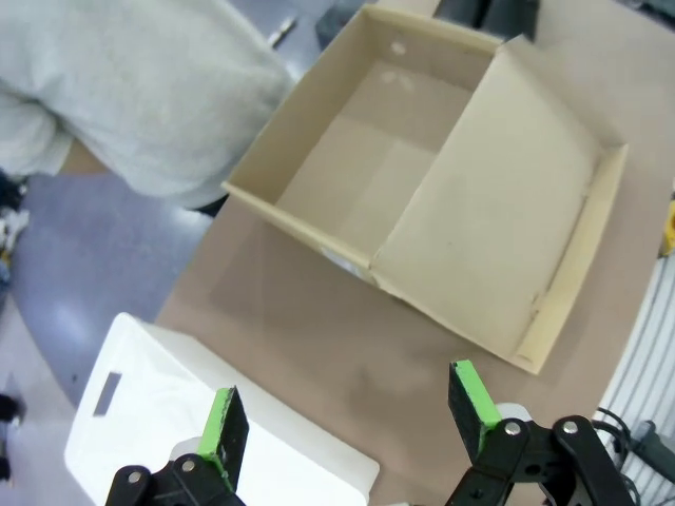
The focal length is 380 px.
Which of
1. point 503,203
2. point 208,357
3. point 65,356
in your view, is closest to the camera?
point 503,203

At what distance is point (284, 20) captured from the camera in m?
1.817

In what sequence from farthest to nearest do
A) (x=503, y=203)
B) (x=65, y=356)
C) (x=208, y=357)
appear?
(x=65, y=356) > (x=208, y=357) > (x=503, y=203)

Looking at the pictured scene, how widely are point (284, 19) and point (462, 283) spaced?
6.898 feet

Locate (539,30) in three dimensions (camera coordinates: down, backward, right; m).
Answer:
(-0.411, -0.495, 0.329)

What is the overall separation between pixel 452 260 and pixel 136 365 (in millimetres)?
380

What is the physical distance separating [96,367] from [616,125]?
0.784 m

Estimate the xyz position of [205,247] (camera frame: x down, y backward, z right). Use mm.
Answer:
(-38, -547, -211)

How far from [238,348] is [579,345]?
0.436 metres

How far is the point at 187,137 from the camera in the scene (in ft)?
1.678

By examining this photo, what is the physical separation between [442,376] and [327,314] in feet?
0.527

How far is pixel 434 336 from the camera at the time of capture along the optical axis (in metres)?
0.437

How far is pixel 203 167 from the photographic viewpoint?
0.574 meters

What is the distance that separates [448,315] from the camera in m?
0.367

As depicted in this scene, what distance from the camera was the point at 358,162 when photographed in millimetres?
515

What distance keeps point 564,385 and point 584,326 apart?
0.245ft

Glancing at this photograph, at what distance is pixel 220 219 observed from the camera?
551 millimetres

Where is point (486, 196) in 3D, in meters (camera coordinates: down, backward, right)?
(-0.077, -0.362, 0.143)

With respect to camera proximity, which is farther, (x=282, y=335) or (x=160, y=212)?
(x=160, y=212)

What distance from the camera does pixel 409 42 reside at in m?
0.462

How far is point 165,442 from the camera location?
0.439 metres

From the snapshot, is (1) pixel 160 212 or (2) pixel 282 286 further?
(1) pixel 160 212

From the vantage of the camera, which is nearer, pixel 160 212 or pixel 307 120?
pixel 307 120
